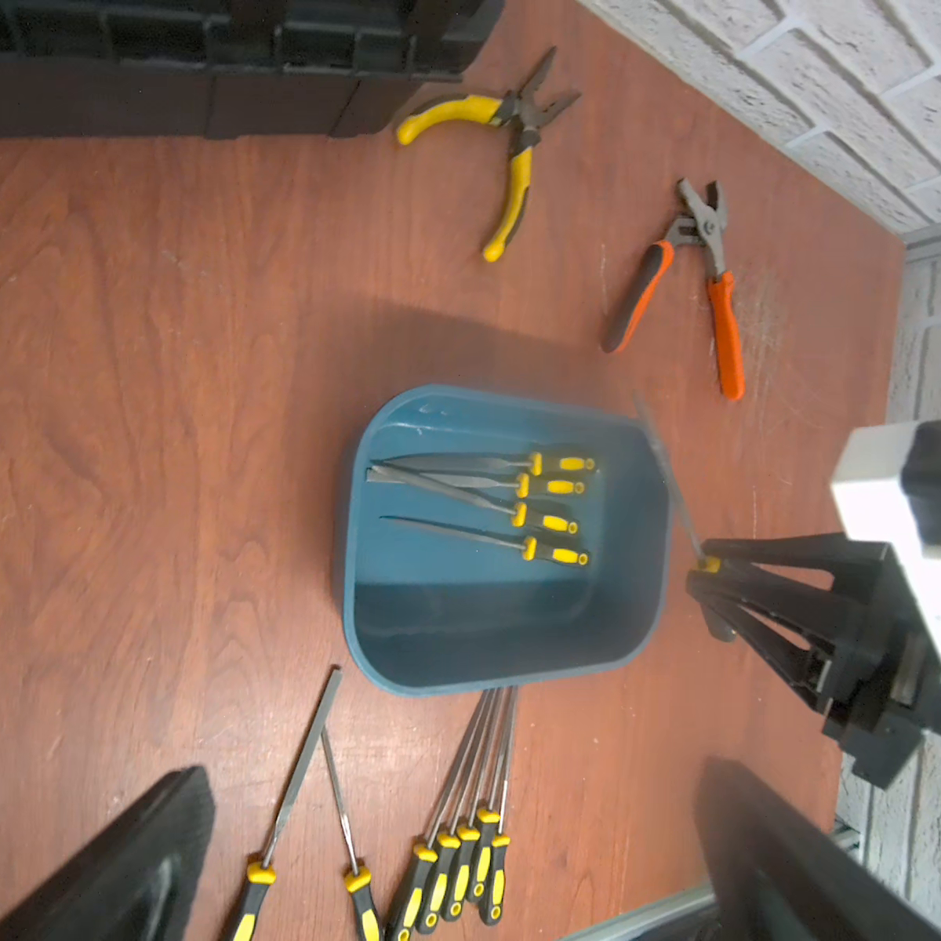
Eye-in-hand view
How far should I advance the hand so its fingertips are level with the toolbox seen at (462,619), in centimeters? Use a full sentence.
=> The along-axis distance from the fingertips to the toolbox seen at (462,619) works out to 23.8cm.
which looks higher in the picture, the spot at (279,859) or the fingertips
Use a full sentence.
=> In the picture, the fingertips appear higher than the spot at (279,859).
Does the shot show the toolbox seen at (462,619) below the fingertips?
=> No.
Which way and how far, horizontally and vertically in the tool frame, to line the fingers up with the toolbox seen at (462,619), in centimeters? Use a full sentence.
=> Aligning the claw with the toolbox seen at (462,619) in the gripper's frame takes 0.3cm to the right and 16.6cm down.
